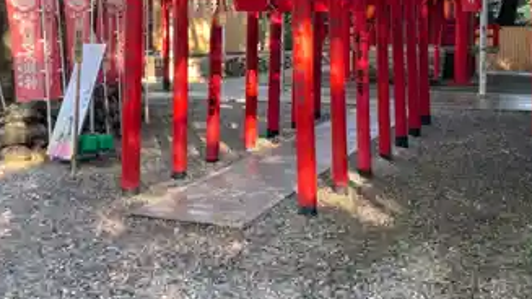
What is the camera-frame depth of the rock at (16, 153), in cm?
800.8
